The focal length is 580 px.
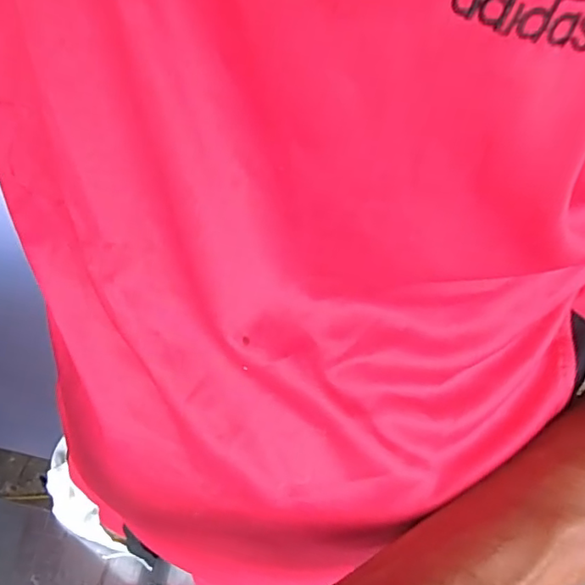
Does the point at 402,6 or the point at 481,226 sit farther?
the point at 481,226

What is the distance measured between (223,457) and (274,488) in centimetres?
2.8

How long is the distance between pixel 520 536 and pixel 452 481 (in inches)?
1.49

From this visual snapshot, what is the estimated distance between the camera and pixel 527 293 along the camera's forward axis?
263mm

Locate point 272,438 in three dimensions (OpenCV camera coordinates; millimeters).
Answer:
(-10, 67, 254)

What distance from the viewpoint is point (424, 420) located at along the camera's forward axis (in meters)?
0.272

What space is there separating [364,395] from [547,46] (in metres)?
0.138

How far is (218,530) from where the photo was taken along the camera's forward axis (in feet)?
0.897

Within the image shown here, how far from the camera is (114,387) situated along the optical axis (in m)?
0.264

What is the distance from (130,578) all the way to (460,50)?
0.409 metres

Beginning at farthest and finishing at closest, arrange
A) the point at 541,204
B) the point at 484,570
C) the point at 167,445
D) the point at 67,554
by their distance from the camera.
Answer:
the point at 67,554, the point at 167,445, the point at 484,570, the point at 541,204

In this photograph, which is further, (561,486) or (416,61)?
(561,486)

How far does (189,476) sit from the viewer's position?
0.263m

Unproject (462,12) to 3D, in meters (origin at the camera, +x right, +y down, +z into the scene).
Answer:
(0.036, -0.061, 0.167)

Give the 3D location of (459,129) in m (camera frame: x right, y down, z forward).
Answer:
(0.042, -0.040, 0.184)

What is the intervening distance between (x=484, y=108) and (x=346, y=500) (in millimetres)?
164

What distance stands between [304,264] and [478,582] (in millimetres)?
145

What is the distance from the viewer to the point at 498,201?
0.654 ft

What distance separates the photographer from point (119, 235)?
0.217m

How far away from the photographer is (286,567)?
0.282 meters

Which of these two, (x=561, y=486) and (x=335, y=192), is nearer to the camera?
(x=335, y=192)

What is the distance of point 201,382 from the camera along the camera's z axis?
247 mm

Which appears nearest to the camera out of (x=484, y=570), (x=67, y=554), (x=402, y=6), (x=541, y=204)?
(x=402, y=6)
